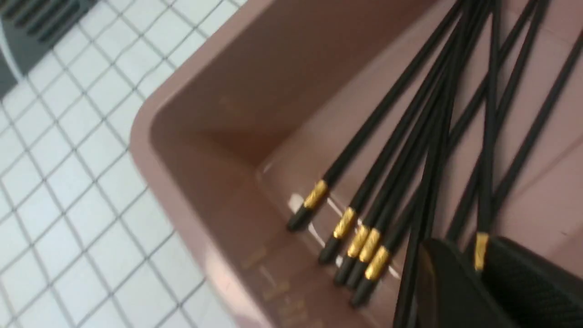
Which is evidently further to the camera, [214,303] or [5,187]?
[5,187]

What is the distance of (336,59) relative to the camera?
11.38 inches

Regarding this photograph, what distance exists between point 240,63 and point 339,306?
0.157 meters

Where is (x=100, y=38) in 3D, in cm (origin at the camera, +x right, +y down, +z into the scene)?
(-22.7, -15.2, 47.4)

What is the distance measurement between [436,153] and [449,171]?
0.047 feet

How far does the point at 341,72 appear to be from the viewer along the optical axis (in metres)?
0.298

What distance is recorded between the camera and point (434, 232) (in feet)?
0.828

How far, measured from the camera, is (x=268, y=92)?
0.906ft

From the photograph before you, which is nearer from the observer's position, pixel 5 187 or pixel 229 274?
pixel 229 274

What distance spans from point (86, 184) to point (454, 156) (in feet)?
1.084

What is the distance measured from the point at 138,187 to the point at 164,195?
15.6 centimetres

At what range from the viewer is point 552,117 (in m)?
0.248

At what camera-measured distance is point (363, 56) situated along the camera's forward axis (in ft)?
0.978

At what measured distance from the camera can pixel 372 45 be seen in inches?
11.66

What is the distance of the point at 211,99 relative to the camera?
257 mm

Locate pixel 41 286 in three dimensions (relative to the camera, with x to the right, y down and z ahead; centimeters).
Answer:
(-23.5, 10.5, 37.6)

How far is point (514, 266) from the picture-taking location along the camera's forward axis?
0.093 m

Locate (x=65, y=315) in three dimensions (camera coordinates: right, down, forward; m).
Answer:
(-0.199, 0.123, 0.353)

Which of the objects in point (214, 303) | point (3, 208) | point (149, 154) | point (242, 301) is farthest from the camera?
point (3, 208)

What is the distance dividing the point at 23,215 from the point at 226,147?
27.3cm

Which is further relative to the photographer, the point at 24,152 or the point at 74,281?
the point at 24,152

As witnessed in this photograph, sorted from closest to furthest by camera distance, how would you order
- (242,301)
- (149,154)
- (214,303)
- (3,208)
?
(242,301) < (149,154) < (214,303) < (3,208)

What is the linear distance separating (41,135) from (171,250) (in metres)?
0.235
